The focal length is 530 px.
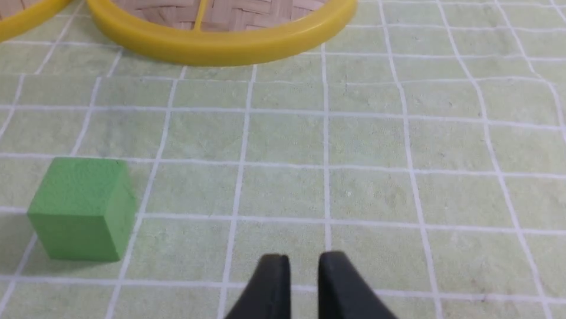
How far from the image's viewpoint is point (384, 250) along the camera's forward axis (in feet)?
0.861

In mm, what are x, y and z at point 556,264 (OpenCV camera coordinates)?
(131, 50, 258)

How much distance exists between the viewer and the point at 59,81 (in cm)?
35.3

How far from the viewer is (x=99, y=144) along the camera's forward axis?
31.4cm

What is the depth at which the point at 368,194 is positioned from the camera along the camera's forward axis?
0.288 meters

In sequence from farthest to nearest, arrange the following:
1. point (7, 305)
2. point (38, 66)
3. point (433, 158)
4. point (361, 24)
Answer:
point (361, 24) → point (38, 66) → point (433, 158) → point (7, 305)

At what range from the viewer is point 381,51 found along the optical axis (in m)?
0.387

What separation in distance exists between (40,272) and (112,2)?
0.730ft

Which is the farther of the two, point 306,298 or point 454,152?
point 454,152

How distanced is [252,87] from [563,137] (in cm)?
19.1

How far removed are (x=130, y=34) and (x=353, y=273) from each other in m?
0.314

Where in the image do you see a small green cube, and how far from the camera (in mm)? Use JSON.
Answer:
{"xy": [81, 208], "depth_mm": 234}

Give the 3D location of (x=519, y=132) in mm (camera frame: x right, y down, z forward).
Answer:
(142, -17, 324)

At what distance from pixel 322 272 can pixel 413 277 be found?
16.0 centimetres

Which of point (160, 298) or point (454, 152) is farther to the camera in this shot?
point (454, 152)

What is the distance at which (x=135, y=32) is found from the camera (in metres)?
0.371

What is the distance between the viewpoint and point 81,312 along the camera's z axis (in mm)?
237

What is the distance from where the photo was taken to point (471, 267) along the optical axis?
257 mm
